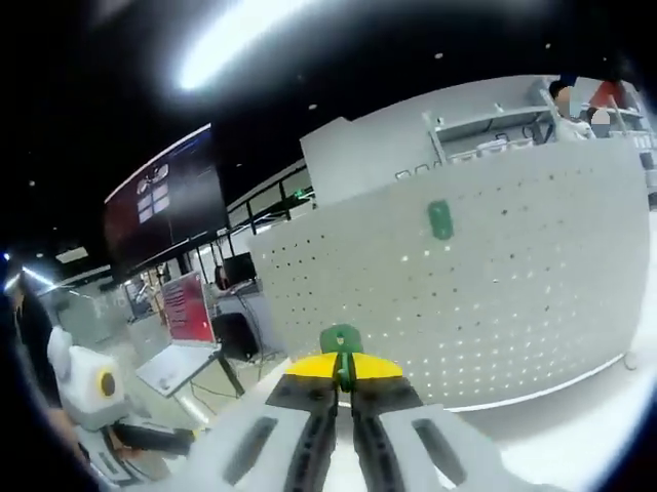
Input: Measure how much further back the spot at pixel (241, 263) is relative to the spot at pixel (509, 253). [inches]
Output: 102.8
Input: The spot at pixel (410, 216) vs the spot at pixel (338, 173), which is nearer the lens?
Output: spot at pixel (410, 216)
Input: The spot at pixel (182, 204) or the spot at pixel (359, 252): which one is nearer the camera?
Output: spot at pixel (359, 252)
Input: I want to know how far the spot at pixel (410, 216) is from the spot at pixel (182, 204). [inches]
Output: 23.4
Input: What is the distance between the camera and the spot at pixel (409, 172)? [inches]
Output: 96.4
